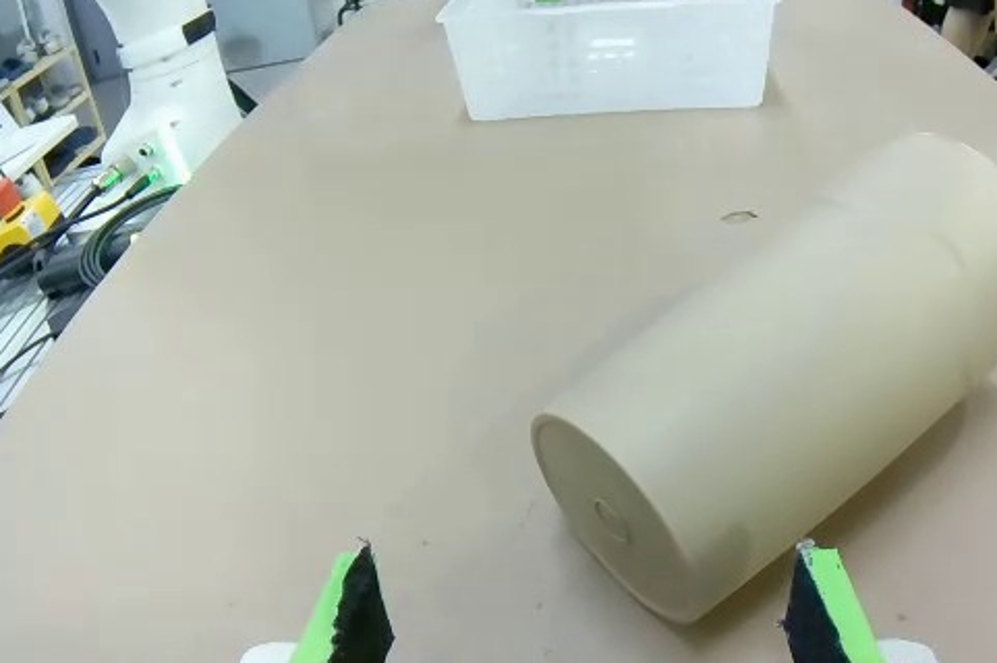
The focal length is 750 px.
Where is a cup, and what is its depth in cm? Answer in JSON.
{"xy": [799, 378], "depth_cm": 17.1}
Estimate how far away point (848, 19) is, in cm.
61.9
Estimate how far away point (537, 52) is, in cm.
43.6
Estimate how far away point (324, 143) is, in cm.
47.7
